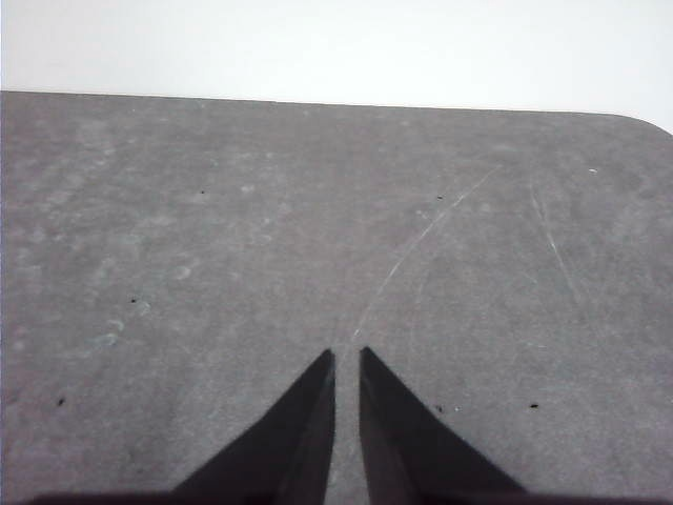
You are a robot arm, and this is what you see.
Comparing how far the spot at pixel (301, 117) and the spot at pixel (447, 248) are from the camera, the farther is the spot at pixel (301, 117).
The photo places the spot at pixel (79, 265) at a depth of 34 centimetres.
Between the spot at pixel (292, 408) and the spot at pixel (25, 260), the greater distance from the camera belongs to the spot at pixel (25, 260).
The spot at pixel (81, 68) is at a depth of 66 centimetres.
